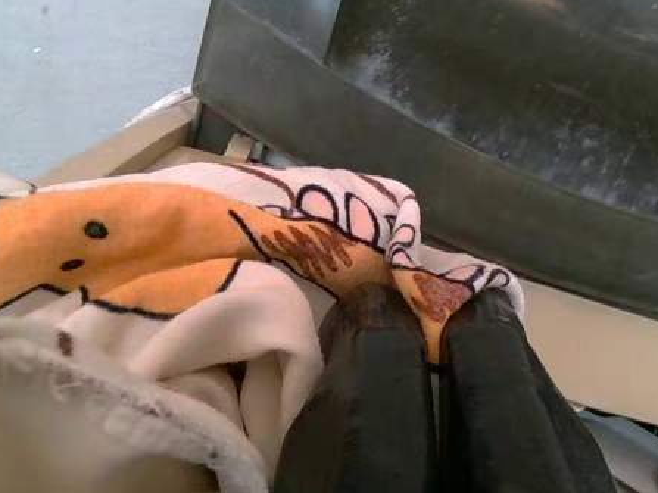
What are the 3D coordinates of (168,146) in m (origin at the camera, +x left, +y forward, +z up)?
(0.078, 0.302, 0.049)

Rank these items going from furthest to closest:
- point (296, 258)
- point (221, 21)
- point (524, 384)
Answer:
point (221, 21), point (296, 258), point (524, 384)

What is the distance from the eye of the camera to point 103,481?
0.218ft

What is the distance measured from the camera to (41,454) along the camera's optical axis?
0.065 m

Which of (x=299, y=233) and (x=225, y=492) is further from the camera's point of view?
(x=299, y=233)

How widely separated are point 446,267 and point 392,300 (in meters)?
0.014

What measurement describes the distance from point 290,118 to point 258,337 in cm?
22.9

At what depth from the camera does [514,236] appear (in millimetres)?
296

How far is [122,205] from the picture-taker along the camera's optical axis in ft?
0.270

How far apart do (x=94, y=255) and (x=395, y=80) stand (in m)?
0.257

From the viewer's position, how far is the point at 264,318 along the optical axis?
81 mm

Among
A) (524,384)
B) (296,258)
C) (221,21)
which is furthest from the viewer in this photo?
(221,21)

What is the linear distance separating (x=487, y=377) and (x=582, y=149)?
310 mm

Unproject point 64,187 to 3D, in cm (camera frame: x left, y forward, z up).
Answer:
(3.5, 8.3, 0.8)

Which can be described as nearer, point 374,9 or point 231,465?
point 231,465

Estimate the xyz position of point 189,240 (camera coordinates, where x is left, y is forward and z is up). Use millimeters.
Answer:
(19, 86, 1)

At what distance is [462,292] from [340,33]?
24.8 centimetres

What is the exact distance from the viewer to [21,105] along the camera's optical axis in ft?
1.679

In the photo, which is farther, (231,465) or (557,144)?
(557,144)

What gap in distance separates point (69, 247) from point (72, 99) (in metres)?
0.479

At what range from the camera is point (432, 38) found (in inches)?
12.41

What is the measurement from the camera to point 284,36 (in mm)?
296

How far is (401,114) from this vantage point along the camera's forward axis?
0.966ft
